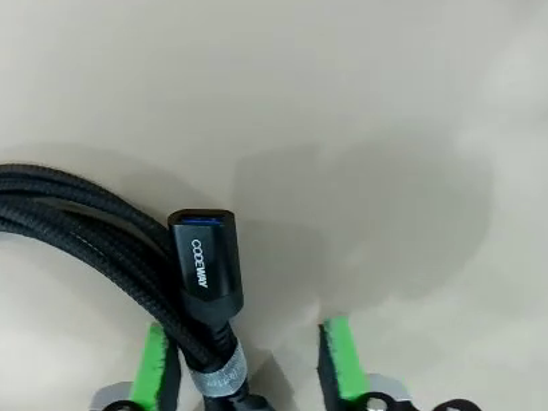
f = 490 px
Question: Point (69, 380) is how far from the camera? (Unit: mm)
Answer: It's roughly 158 millimetres from the lens.

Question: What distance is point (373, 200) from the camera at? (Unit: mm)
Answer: That's 149 millimetres.

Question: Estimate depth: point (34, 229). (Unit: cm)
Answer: I'd estimate 12.8 centimetres.

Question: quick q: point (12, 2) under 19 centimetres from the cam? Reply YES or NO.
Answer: YES

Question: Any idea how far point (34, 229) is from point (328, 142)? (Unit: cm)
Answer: Best guess: 9.0 centimetres.

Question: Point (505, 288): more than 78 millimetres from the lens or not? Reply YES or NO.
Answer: YES

